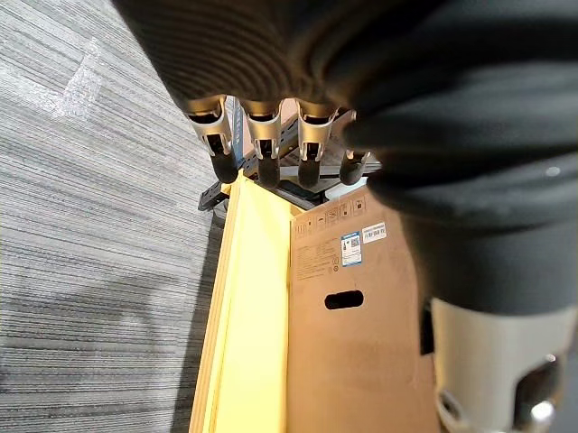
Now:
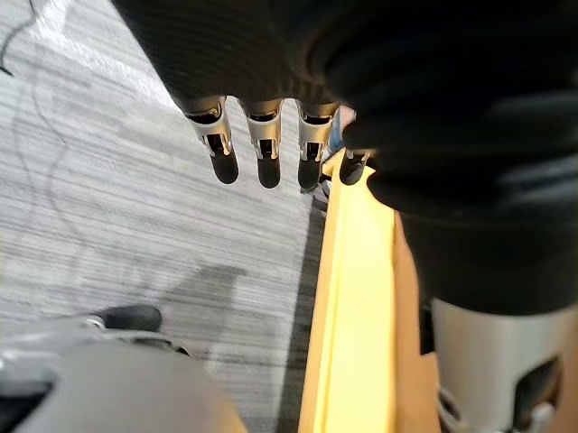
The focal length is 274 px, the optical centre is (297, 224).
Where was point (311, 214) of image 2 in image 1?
[210, 232]
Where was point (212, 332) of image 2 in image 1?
[74, 381]
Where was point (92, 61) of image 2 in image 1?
out of view
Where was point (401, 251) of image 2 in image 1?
[295, 274]
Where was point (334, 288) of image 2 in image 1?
[223, 317]
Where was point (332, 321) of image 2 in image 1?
[219, 355]
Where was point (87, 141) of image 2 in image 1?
out of view
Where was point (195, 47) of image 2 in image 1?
on the gripper
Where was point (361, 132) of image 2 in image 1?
on the gripper
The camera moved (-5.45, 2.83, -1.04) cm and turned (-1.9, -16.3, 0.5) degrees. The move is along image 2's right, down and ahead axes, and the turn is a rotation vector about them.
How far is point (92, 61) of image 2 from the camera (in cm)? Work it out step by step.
Match in image 1: out of view, so can't triangulate
Depth ≈ 60.9 cm
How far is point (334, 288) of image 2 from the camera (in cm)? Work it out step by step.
Match in image 1: (223, 317)
Lens distortion: small
Without the rotation = (223, 317) rotated by (1.9, 16.3, -0.5) degrees = (304, 304)
Disparity in x = 304 − 334 = -30 px
Pixels from centre = 304 − 297 = 7 px
Depth = (focal length × move right − pixels from centre × move ahead) ÷ disparity = (274 × (-5.45) − 7 × (-1.04)) ÷ (-30) = (-1493.3 − (-7.28)) ÷ (-30) = -1486.02 ÷ (-30) = 49.5 cm
